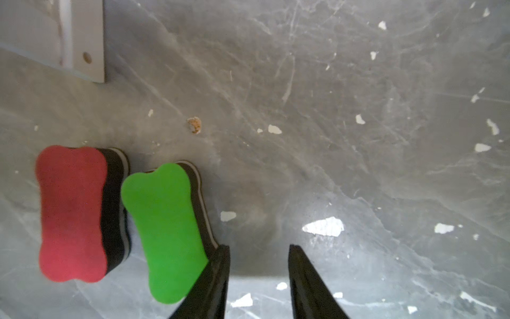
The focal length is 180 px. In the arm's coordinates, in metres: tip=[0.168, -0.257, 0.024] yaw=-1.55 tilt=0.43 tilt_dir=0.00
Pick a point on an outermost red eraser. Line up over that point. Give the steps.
Outermost red eraser: pixel (82, 175)
Where the gripper would land: (255, 234)
Gap right in the image ≈ -0.098 m
Gap up in the image ≈ 0.040 m
Image right, in the arm's axes = (cos(yaw), sin(yaw)) = (cos(-1.55), sin(-1.55)) = (0.021, -1.000)
Image up, in the arm's axes = (-sin(yaw), cos(yaw)) = (1.000, 0.021)
Move = gap right × image right + gap up × image up = -0.098 × (0.021, -1.000) + 0.040 × (1.000, 0.021) = (0.038, 0.099) m
New position = tip + move = (0.168, -0.257) + (0.038, 0.099) = (0.206, -0.158) m
Length of the move = √(0.038² + 0.099²) = 0.106 m
Lined up already (within 0.02 m)? 0.106 ≥ 0.02, so no
